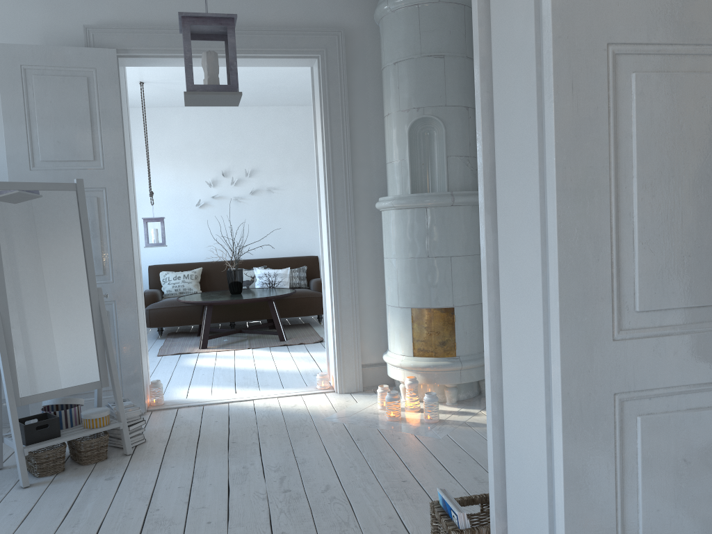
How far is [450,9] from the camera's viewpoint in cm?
378

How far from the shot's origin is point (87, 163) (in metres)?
3.85

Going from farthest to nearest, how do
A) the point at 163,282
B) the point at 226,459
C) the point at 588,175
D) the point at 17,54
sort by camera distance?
the point at 163,282
the point at 17,54
the point at 226,459
the point at 588,175

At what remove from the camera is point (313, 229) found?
27.1ft

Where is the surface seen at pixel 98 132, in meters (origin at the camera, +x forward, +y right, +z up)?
(3.86, -1.61, 0.91)

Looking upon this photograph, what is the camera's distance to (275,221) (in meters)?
8.15

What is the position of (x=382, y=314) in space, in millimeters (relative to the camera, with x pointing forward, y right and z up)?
(4410, 187, -260)

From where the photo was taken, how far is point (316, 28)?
4128 mm

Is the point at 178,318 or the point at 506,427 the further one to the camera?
the point at 178,318

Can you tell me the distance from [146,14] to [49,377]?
7.74 feet

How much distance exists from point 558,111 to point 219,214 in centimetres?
714

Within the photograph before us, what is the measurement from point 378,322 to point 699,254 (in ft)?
10.4

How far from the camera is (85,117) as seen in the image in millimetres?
3819

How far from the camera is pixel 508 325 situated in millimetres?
1518

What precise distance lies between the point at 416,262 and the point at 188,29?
197cm

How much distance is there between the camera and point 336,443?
3322mm

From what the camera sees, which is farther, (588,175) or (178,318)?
(178,318)

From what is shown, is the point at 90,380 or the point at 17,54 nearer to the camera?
the point at 90,380

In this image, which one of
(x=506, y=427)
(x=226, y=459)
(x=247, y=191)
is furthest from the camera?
(x=247, y=191)

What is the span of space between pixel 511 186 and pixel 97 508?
2261mm

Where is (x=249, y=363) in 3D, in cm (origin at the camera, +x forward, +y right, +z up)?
(550, -95, -76)

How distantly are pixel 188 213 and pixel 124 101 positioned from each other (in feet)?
12.9

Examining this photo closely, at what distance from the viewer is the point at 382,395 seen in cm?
387
